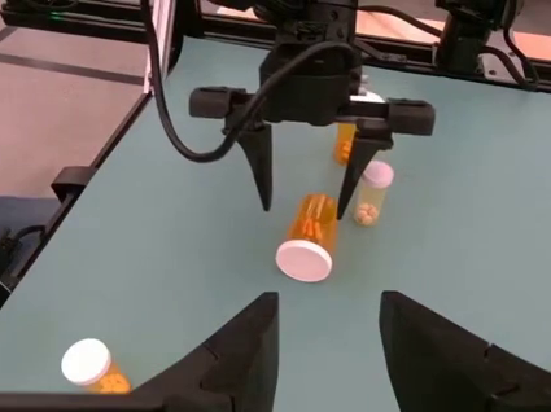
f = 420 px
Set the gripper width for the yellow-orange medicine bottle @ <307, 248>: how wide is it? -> Approximately 39 millimeters
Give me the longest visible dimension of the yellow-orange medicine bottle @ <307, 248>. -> Approximately 77 millimeters
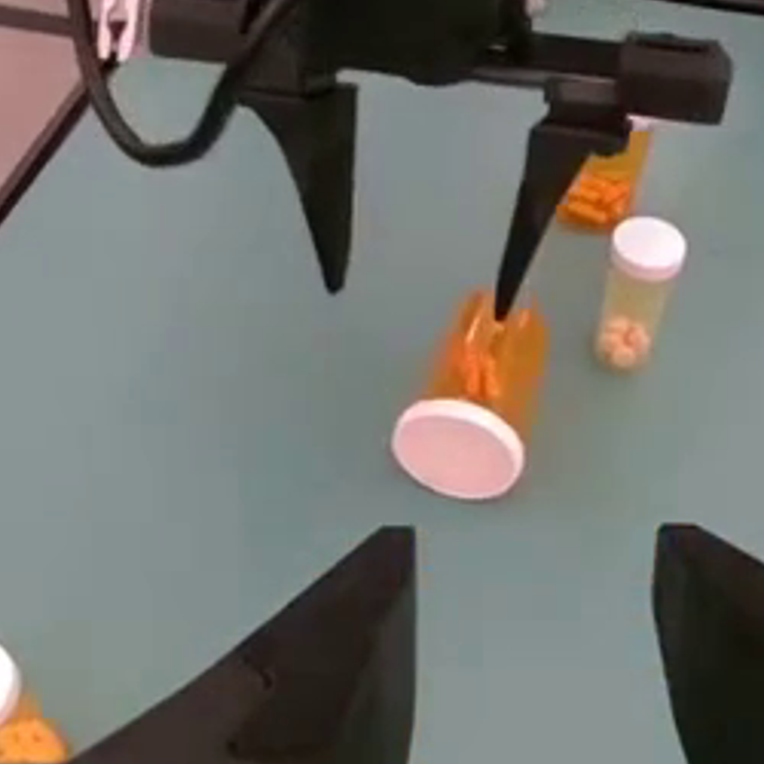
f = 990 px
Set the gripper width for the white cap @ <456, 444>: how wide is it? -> Approximately 45 millimeters
